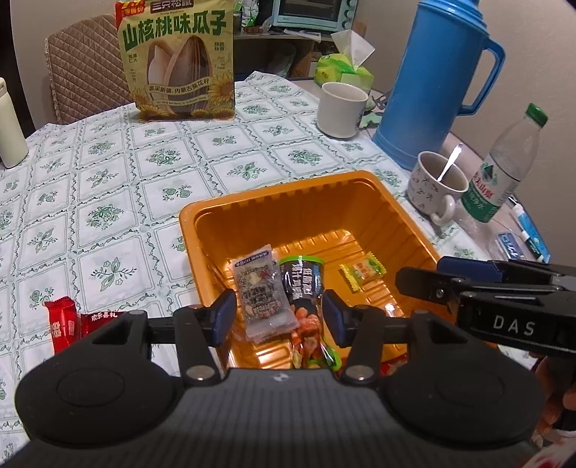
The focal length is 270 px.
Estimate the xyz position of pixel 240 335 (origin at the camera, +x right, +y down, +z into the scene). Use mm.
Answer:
(-37, 82, 206)

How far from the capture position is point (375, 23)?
3.104 feet

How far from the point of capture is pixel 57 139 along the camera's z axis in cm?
37.2

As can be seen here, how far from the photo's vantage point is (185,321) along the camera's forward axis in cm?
8.9

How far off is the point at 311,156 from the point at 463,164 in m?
0.382

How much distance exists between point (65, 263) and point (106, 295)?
78 mm

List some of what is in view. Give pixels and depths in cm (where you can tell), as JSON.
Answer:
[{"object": "dark snack pouch", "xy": [300, 280], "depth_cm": 25.1}, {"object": "orange tray", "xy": [273, 195], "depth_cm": 25.3}, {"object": "tabletop", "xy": [105, 202], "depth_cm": 29.8}, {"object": "sunflower seed bag", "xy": [176, 60], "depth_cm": 34.2}, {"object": "clear nut packet", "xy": [259, 289]}]

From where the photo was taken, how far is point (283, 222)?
0.911 feet

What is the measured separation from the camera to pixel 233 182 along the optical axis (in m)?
0.350

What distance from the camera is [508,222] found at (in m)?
0.404

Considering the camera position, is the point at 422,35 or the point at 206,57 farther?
the point at 206,57

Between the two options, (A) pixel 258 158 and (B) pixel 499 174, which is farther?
(A) pixel 258 158

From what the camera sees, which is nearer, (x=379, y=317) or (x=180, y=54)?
(x=379, y=317)

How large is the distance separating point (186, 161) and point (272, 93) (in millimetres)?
305

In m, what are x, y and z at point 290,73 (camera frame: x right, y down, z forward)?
(0.017, -0.763, 1.136)

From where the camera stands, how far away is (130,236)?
0.894 ft

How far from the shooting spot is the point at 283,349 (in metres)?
0.225

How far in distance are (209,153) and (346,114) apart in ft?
0.769
